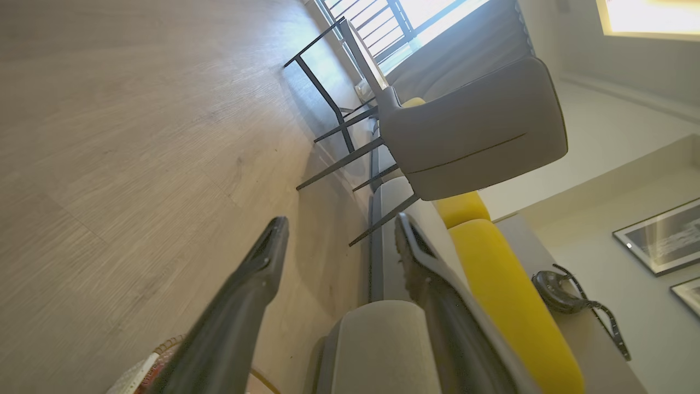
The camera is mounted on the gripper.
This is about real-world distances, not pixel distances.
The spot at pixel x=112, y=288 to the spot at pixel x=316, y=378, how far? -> It comes to 0.547 m.
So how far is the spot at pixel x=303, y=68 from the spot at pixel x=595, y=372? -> About 2.260 m.
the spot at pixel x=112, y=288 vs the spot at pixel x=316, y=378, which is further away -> The spot at pixel x=316, y=378 is more distant.
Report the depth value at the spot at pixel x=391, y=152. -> Close to 1.025 m.
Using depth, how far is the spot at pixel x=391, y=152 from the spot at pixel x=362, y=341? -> Straight line: 0.645 m.
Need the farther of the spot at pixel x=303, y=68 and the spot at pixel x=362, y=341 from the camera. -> The spot at pixel x=303, y=68 is the more distant one.
